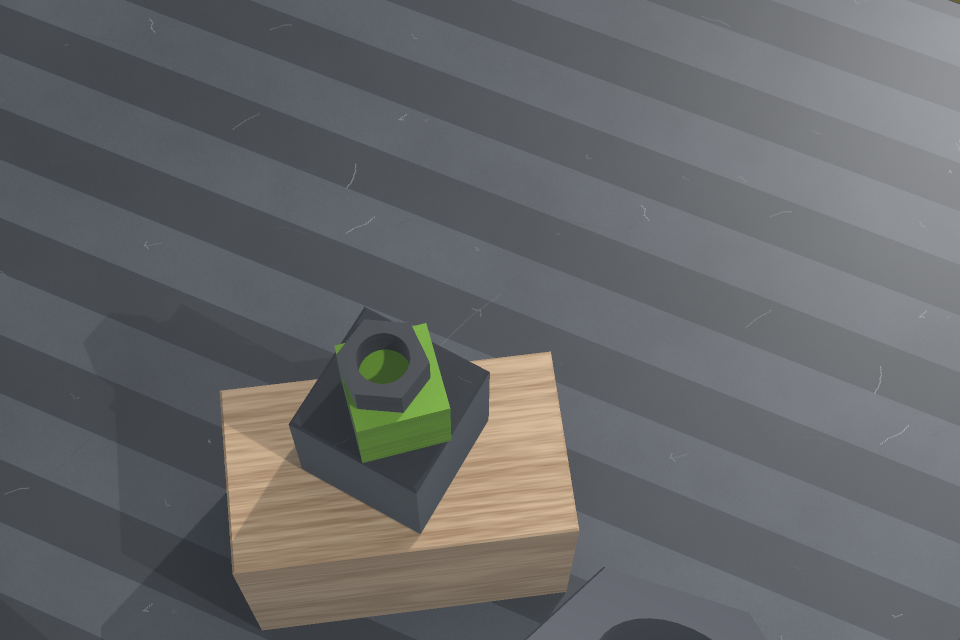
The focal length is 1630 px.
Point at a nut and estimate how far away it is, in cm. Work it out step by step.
Position in the image: (384, 340)
Endpoints: (363, 320), (404, 409)
Size in pixels = √((404 − 363)² + (409 − 320)²) = 98 px
True size ≈ 2.4 cm
Distance from the camera = focal length × true size / size in pixels = 1630 × 2.4 / 98 = 39.9 cm
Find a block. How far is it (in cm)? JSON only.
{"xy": [376, 557], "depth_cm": 44.0}
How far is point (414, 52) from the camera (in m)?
0.58
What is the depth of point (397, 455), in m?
0.41
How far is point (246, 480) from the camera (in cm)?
44.7
